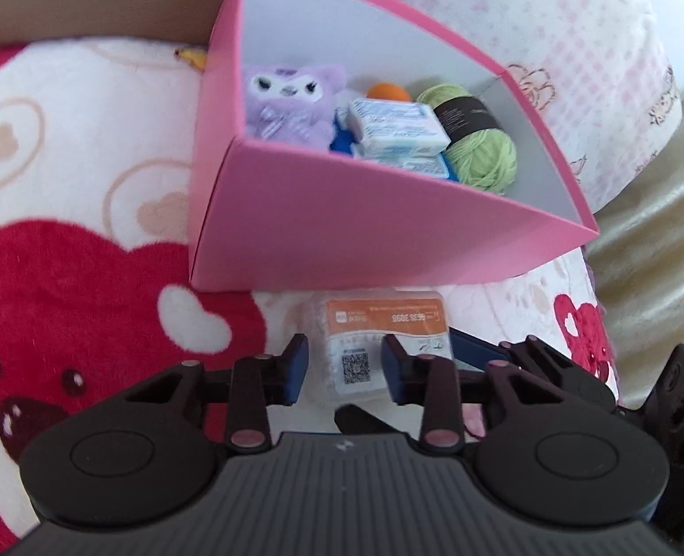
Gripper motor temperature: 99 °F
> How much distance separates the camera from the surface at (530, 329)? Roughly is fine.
11 inches.
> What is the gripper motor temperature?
The gripper motor temperature is 99 °F.
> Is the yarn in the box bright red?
No, it's light green
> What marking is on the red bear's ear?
A white heart shape
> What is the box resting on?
A bear-print blanket
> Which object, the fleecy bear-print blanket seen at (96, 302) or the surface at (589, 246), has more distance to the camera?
The surface at (589, 246).
